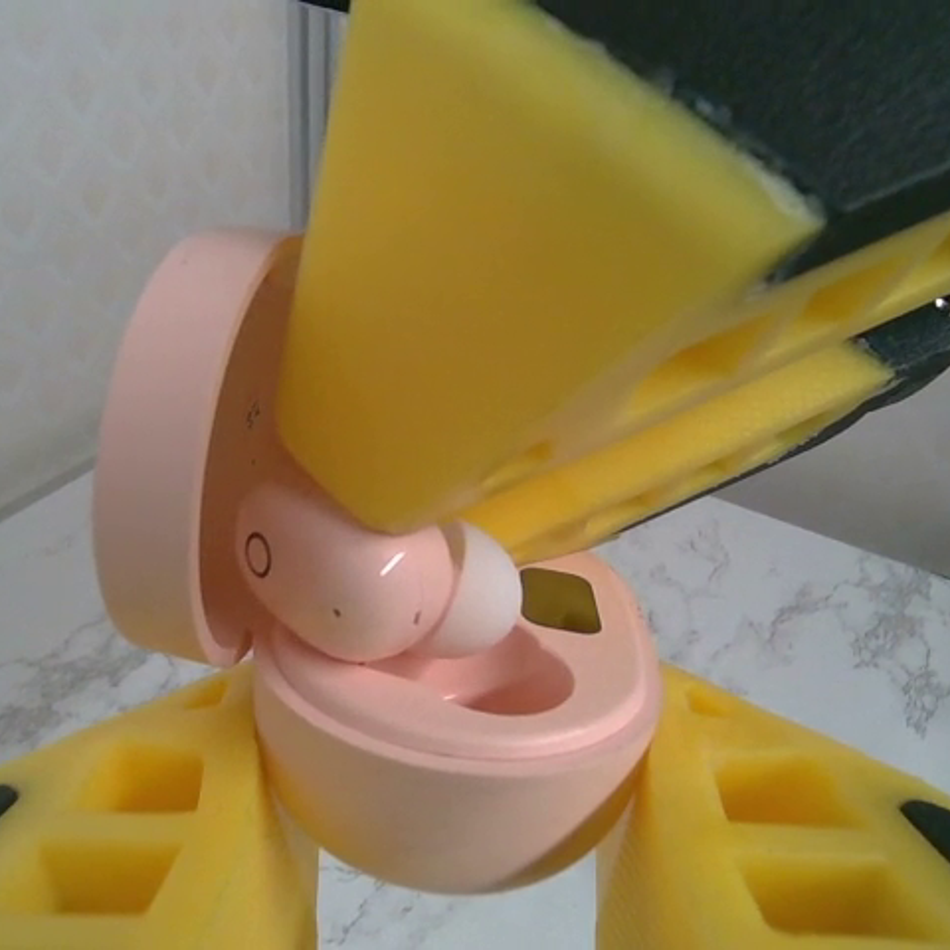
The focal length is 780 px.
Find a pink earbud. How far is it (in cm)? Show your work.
Location: (363, 594)
Opposite edges: (356, 661), (385, 535)
Size in pixels = sqrt((385 - 356)**2 + (661 - 535)**2) = 129 px
Physical size ~ 1.1 cm
Distance = focal length * physical size / size in pixels = 780 * 1.1 / 129 = 6.7 cm
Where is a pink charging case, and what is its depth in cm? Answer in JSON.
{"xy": [456, 776], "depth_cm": 5.9}
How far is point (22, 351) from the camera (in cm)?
55.6
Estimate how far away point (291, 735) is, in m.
0.064
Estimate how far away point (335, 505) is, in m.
0.065
